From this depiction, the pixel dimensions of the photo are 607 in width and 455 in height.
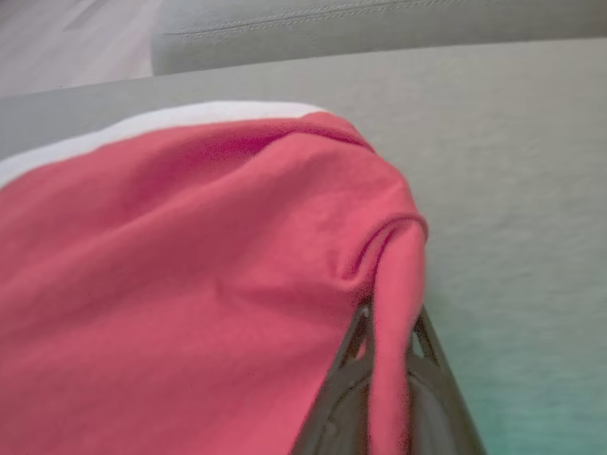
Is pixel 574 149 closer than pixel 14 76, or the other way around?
pixel 574 149

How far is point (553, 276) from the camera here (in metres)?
0.124

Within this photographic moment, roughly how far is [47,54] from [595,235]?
180.5 centimetres

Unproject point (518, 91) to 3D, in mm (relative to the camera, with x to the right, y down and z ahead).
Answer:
(114, -74, 202)

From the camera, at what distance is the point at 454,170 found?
0.559 feet

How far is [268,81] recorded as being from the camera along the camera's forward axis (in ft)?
0.886

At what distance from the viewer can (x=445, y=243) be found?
0.145 metres

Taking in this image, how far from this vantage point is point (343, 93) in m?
0.236

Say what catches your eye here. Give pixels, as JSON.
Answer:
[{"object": "red cloth", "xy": [150, 276]}]

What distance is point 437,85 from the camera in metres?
0.223

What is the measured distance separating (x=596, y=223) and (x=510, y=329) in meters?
0.059

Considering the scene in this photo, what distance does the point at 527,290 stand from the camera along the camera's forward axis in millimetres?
123

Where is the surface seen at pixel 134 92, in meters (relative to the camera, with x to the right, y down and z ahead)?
(-0.110, -0.089, 0.304)

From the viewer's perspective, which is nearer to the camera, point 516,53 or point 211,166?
point 211,166

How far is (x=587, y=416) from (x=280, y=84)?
0.786 ft

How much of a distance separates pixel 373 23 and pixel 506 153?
300mm

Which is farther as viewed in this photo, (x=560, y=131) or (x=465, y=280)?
(x=560, y=131)

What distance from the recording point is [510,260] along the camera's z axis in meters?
0.133
